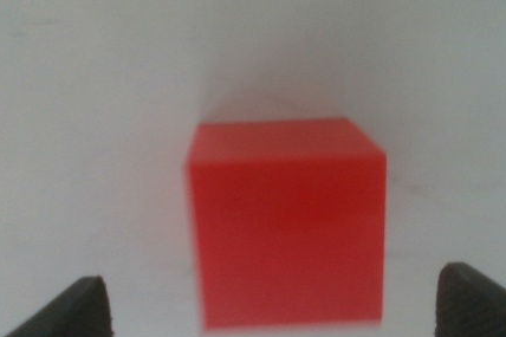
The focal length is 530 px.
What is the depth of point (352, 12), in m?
0.16
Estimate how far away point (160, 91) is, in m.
0.17
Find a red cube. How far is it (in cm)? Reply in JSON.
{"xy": [287, 176], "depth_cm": 13.3}
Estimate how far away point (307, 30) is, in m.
0.16
